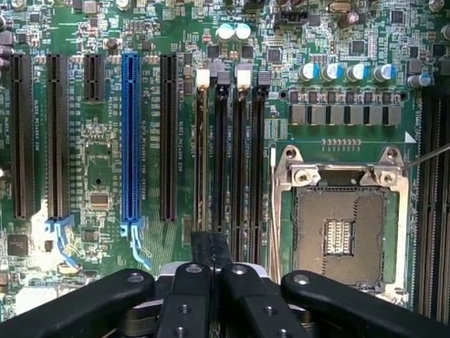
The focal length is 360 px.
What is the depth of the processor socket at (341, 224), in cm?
20.2
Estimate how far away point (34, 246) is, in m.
0.203
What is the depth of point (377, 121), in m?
0.192
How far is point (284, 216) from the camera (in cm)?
19.9
